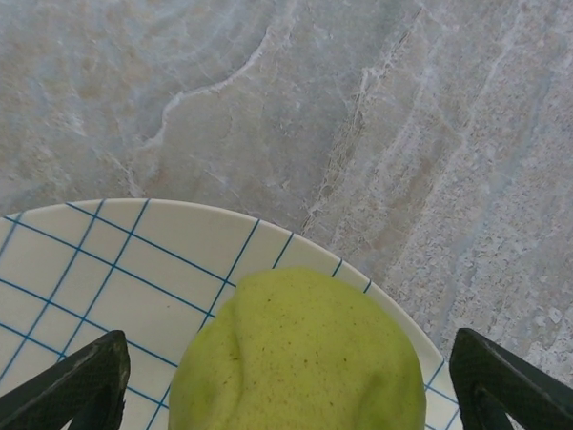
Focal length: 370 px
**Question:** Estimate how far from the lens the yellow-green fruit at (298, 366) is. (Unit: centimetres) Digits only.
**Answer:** 7.1

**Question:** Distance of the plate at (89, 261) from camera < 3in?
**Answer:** No

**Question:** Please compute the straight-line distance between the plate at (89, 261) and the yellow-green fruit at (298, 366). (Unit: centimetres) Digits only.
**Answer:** 8.6

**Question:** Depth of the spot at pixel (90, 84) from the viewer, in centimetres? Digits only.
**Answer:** 14.0

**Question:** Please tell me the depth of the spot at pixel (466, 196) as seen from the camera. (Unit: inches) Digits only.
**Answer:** 6.2

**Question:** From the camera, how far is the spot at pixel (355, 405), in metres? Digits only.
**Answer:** 0.069

